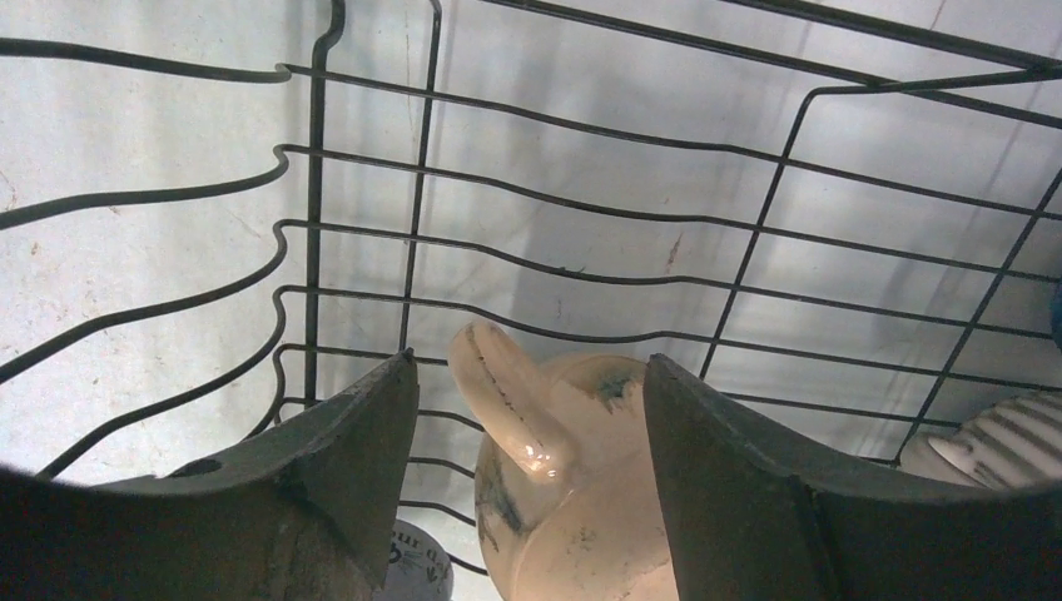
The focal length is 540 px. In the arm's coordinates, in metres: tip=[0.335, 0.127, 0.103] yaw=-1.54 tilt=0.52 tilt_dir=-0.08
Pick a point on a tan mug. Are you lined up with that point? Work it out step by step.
Tan mug: at (569, 520)
Spot straight below the gripper: (517, 261)
Error right in the picture ≈ 0.011 m
Error up in the picture ≈ -0.045 m
Picture right, in the arm's axes = (cos(yaw), sin(yaw)) = (cos(-1.54), sin(-1.54)) = (0.031, -1.000)
Picture up, in the arm's axes = (-sin(yaw), cos(yaw)) = (1.000, 0.031)
Move = error right × picture right + error up × picture up = 0.011 × (0.031, -1.000) + (-0.045) × (1.000, 0.031) = (-0.045, -0.012) m
Target = tip + move = (0.335, 0.127) + (-0.045, -0.012) = (0.290, 0.115) m
Length of the move = √((-0.045)² + (-0.012)²) = 0.047 m
Lined up (within 0.02 m)? 0.047 ≥ 0.02, so no
